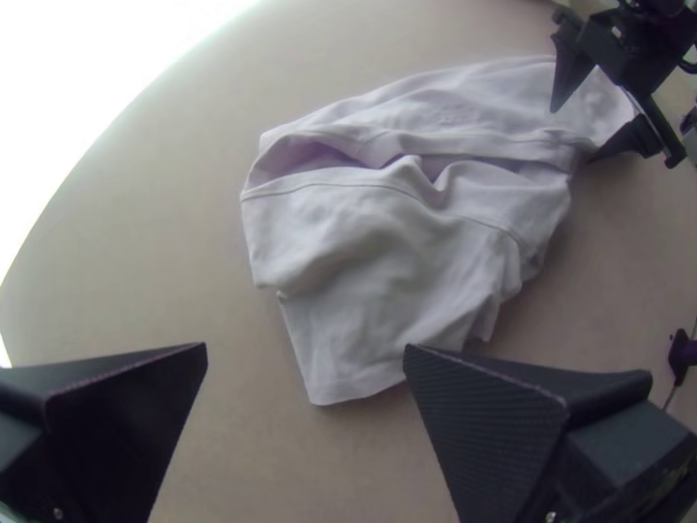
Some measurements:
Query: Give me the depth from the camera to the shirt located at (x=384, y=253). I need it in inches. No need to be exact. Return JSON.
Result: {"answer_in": 8}
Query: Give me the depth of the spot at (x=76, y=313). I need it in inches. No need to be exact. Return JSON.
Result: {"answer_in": 11}
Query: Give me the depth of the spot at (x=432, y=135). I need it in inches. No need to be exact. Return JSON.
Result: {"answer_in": 10}
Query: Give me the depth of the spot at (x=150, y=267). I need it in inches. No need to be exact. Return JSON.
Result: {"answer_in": 11}
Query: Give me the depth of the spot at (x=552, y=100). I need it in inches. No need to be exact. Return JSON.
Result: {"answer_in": 10}
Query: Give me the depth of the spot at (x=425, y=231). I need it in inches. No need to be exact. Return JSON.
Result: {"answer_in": 9}
